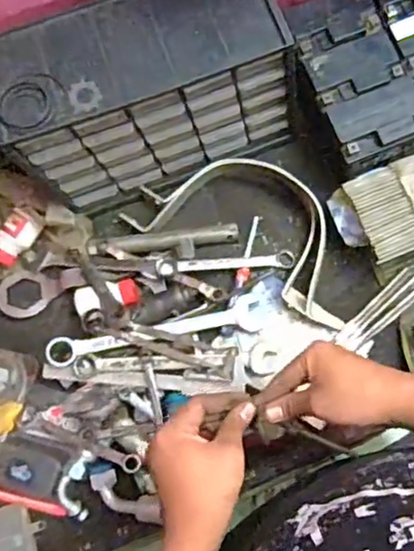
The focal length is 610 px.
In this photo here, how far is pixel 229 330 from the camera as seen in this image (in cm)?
73.8

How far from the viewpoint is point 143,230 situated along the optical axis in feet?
2.509

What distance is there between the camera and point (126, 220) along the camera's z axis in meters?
0.773

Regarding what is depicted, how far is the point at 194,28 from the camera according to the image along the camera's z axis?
0.612m

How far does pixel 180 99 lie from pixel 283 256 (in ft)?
0.752

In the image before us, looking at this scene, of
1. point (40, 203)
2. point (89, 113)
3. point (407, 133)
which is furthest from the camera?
point (40, 203)

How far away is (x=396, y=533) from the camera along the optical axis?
33.7 cm

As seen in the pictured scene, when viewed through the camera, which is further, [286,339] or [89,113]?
[286,339]

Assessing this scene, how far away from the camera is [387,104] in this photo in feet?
2.194

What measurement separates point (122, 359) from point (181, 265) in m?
0.127

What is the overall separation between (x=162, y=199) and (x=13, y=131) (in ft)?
0.689

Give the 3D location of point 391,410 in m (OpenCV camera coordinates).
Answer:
(0.151, 0.111, 0.480)

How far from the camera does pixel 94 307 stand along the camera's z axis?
2.406 ft

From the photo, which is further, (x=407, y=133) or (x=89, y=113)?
(x=407, y=133)

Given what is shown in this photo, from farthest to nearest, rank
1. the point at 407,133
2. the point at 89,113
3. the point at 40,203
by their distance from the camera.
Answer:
the point at 40,203, the point at 407,133, the point at 89,113

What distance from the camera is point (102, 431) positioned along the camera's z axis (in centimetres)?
69.9

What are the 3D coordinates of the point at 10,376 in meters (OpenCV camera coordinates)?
(-0.227, 0.120, 0.767)

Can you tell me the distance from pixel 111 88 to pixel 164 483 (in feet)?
1.204

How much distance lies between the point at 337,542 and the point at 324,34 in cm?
57.4

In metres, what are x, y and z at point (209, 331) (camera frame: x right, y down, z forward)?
(0.005, 0.067, 0.737)

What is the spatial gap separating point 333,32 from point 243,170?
19.8 cm

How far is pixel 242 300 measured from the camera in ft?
2.421
